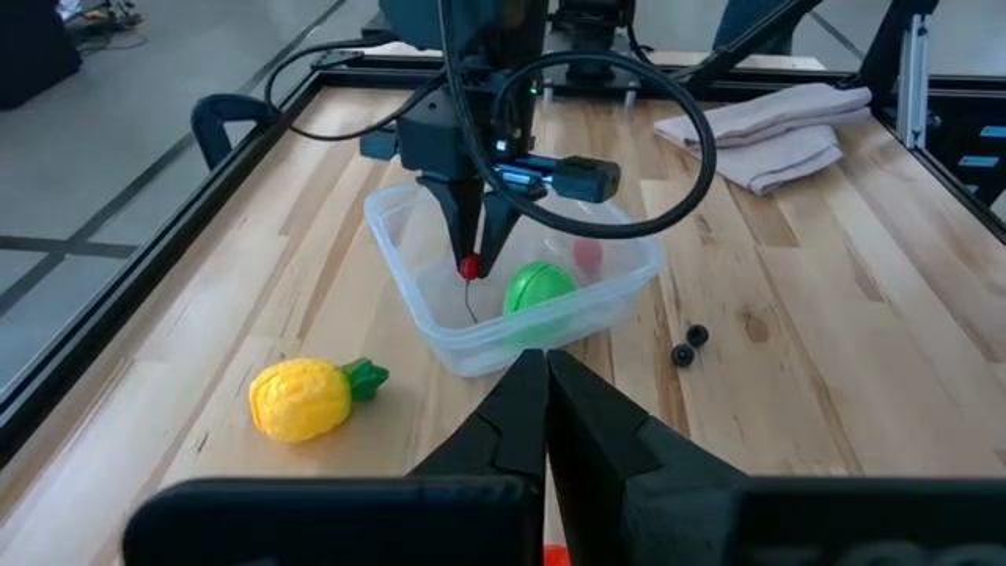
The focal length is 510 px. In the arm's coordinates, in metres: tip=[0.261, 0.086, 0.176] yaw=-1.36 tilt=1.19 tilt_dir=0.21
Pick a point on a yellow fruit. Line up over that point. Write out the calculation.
Yellow fruit: at (302, 393)
Spot straight below the gripper: below the picture
Offset right in the picture: about -0.128 m
Offset up in the picture: about 0.106 m
Picture right, in the arm's axes = (cos(yaw), sin(yaw)) = (cos(-1.36), sin(-1.36)) = (0.209, -0.978)
Picture up, in the arm's axes = (-sin(yaw), cos(yaw)) = (0.978, 0.209)
Move = offset right * picture right + offset up * picture up = -0.128 * (0.209, -0.978) + 0.106 * (0.978, 0.209) = (0.077, 0.147) m
Goal = tip + move = (0.261, 0.086) + (0.077, 0.147) = (0.338, 0.233) m
Distance to move = sqrt(0.077^2 + 0.147^2) = 0.166 m
Lined up before moving (within 0.02 m)? 0.166 >= 0.02, so no
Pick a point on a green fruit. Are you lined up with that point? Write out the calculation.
Green fruit: at (543, 282)
Spot straight below the gripper: below the picture
Offset right in the picture: about 0.013 m
Offset up in the picture: about 0.195 m
Picture right, in the arm's axes = (cos(yaw), sin(yaw)) = (cos(-1.36), sin(-1.36)) = (0.209, -0.978)
Picture up, in the arm's axes = (-sin(yaw), cos(yaw)) = (0.978, 0.209)
Move = offset right * picture right + offset up * picture up = 0.013 * (0.209, -0.978) + 0.195 * (0.978, 0.209) = (0.193, 0.028) m
Goal = tip + move = (0.261, 0.086) + (0.193, 0.028) = (0.454, 0.114) m
Distance to move = sqrt(0.193^2 + 0.028^2) = 0.195 m
Lined up (within 0.02 m)? 0.195 >= 0.02, so no
